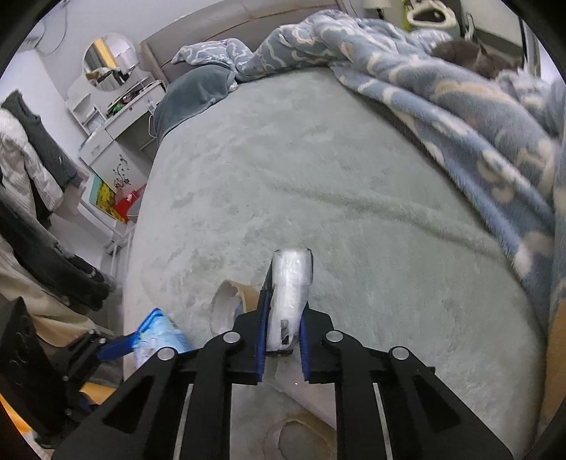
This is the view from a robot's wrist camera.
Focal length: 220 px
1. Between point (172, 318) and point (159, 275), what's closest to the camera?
point (172, 318)
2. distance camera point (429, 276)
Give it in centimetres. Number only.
14.0
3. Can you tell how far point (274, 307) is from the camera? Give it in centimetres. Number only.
10.0
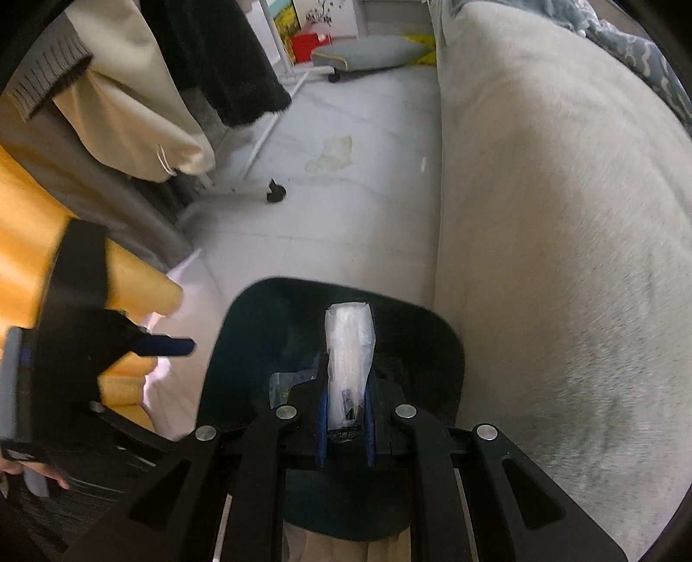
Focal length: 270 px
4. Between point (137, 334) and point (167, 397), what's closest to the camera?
point (137, 334)
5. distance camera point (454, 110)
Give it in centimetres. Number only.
35.5
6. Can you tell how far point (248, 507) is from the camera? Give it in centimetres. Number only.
3.9
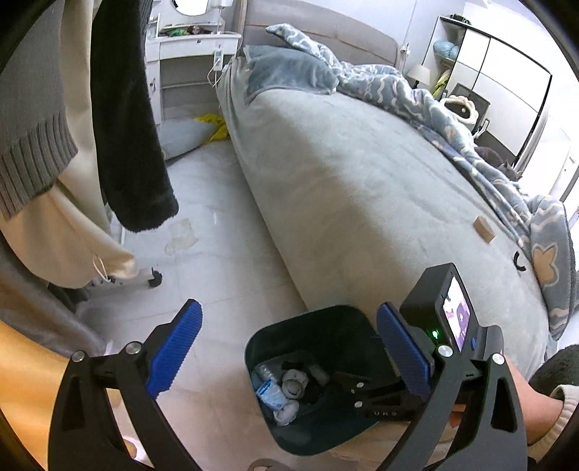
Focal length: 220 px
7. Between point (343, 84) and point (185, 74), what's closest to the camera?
point (343, 84)
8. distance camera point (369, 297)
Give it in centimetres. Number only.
33.8
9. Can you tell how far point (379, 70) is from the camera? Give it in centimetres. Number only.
125.8
